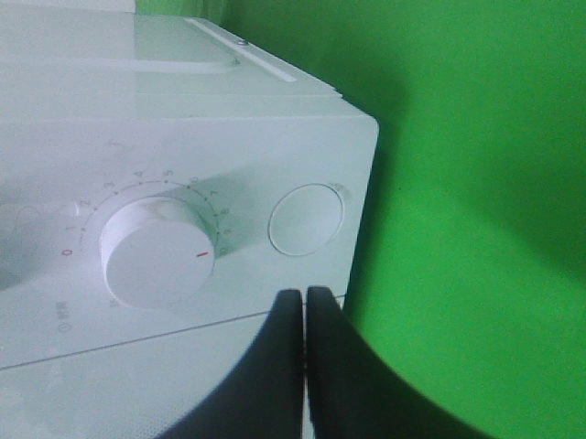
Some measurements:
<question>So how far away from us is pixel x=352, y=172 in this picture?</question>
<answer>0.190 metres</answer>
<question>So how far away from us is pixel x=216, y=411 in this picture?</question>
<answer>0.067 metres</answer>
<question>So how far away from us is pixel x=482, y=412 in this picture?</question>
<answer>0.170 metres</answer>
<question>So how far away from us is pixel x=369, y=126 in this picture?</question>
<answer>0.185 metres</answer>
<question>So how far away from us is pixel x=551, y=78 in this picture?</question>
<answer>0.136 metres</answer>
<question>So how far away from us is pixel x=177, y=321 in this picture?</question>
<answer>0.190 metres</answer>
